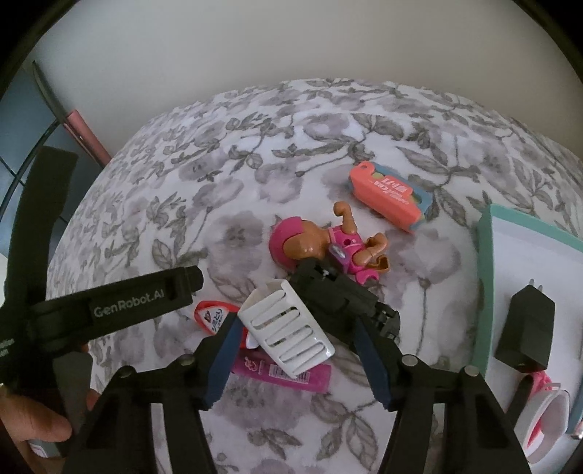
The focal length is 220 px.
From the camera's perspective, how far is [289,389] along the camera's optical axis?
13.1 centimetres

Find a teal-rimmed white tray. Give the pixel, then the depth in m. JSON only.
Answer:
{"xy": [486, 255], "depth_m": 0.114}

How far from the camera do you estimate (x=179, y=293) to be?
95 mm

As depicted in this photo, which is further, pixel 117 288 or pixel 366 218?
pixel 366 218

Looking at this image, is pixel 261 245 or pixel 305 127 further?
pixel 305 127

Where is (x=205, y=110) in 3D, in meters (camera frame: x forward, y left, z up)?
(0.395, 0.202, 0.329)

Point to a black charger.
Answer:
[527,328]

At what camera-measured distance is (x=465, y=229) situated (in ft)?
0.479

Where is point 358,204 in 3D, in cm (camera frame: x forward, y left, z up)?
(18.1, -5.3, 4.4)

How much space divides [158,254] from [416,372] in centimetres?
25.3

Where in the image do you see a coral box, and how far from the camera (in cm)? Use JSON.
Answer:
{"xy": [388, 195], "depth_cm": 15.5}

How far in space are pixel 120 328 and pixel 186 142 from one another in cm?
37.7

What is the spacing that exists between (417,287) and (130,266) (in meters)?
0.303

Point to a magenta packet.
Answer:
(288, 374)

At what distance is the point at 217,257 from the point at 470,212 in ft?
0.760

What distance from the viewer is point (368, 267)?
14.6 centimetres

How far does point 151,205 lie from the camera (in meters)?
0.266

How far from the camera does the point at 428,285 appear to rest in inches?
5.44

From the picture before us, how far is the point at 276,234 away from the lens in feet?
0.493

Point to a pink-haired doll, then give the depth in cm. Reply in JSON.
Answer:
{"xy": [324, 248], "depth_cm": 13.9}

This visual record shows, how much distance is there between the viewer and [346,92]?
0.283m

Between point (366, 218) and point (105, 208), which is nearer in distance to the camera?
point (366, 218)
